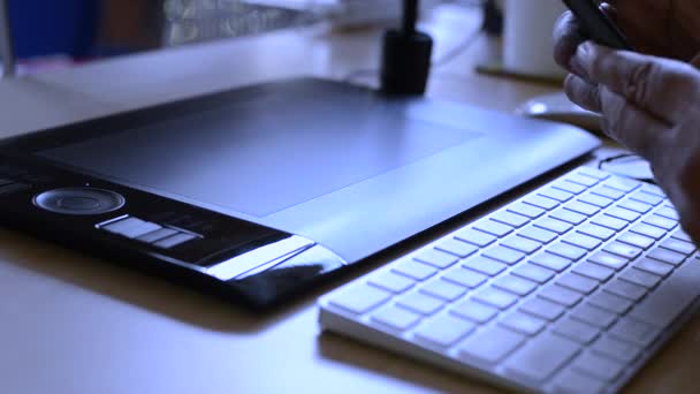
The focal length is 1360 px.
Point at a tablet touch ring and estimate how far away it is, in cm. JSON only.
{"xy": [80, 201], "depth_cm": 64.1}
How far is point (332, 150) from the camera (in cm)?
75.2
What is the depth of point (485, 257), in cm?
60.2
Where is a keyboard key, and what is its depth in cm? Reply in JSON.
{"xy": [541, 357], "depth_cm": 52.3}
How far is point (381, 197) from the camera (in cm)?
67.5
